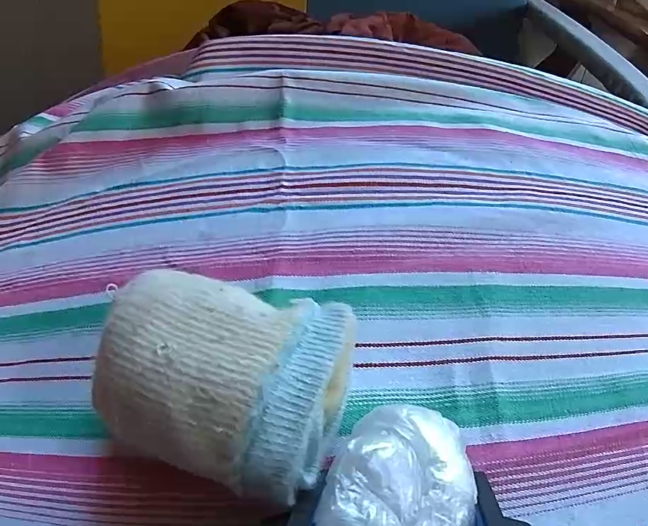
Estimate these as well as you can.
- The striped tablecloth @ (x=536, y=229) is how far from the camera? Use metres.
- 0.184 metres.
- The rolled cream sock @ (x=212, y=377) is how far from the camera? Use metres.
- 0.096 metres.
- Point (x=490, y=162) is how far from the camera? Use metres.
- 0.219 metres.
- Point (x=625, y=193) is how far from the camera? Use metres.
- 0.209 metres.
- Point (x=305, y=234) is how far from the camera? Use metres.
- 0.184 metres.
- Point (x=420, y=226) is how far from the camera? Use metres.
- 0.185 metres.
